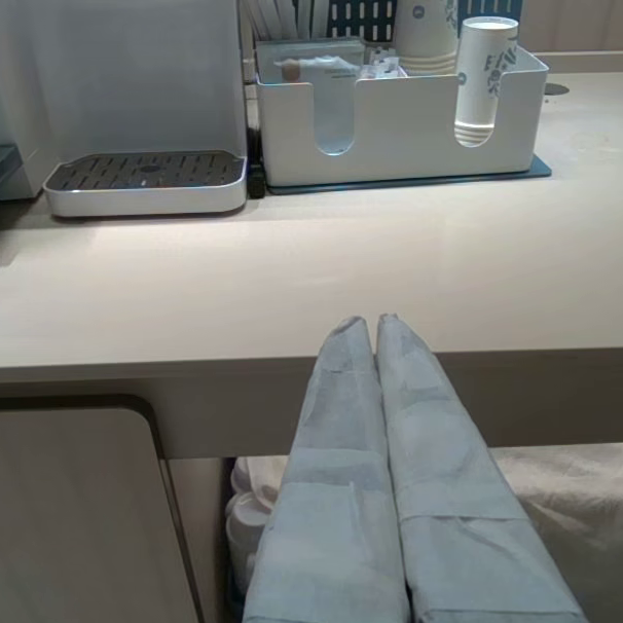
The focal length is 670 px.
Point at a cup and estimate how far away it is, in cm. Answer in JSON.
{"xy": [431, 47], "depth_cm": 66.8}
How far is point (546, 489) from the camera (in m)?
0.78
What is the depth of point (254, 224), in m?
0.62
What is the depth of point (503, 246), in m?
0.58
